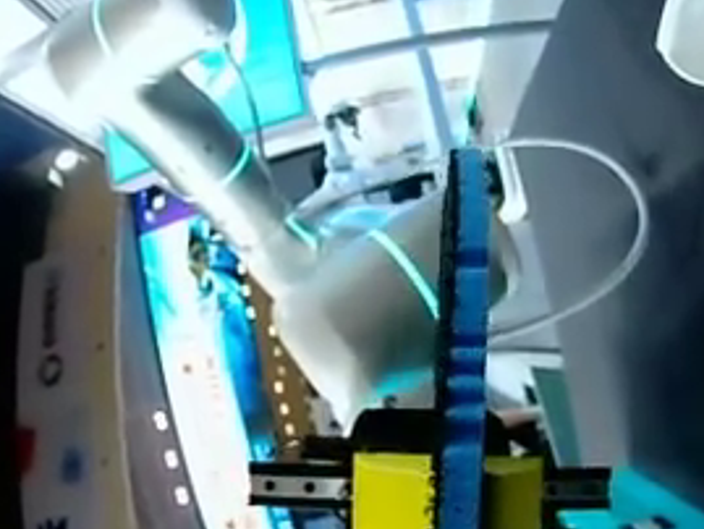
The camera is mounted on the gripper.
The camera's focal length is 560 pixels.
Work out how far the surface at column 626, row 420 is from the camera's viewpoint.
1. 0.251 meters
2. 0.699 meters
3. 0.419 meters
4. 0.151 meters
2
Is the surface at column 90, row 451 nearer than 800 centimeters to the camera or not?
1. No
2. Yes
2
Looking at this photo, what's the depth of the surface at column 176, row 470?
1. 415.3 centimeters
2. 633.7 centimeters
2
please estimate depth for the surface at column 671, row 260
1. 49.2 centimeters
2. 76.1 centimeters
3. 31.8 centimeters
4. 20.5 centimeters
1
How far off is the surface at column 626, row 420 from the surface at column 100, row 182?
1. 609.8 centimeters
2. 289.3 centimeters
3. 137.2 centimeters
1
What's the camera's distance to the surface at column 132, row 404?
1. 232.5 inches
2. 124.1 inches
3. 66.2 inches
1
